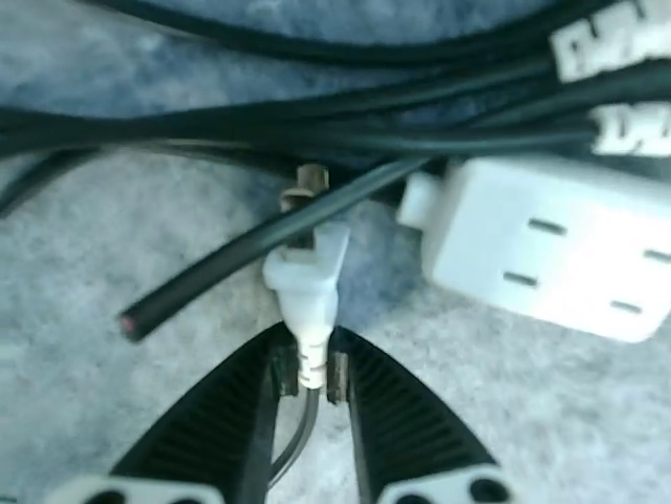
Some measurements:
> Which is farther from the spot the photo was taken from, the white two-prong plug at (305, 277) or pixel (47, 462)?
Pixel (47, 462)
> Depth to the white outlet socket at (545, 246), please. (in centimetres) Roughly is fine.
9 cm
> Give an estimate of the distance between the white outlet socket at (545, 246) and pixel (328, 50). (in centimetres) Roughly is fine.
6 cm
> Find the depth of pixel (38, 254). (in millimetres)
122 mm
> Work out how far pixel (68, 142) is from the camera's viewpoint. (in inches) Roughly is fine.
4 in
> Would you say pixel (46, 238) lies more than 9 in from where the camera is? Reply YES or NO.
NO
